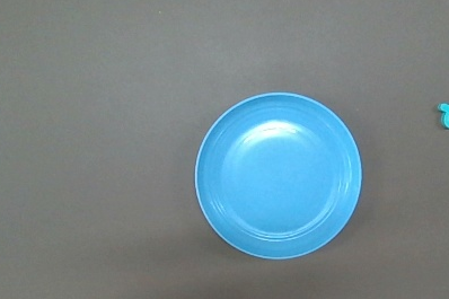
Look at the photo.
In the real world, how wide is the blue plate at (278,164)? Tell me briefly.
Close to 19.5 cm.

